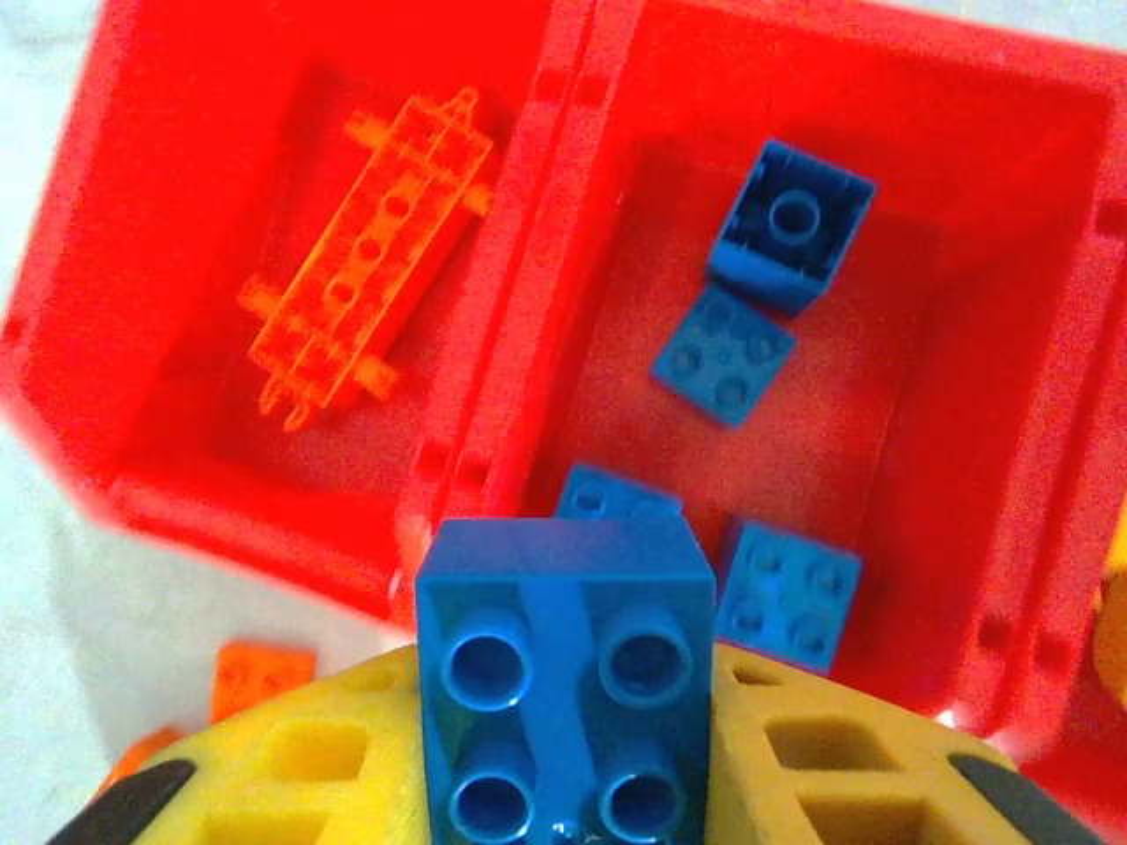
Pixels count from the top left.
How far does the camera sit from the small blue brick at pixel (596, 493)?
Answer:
18.6 cm
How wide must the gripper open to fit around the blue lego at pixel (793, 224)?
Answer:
3.2 cm
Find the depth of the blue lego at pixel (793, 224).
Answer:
18.8 cm
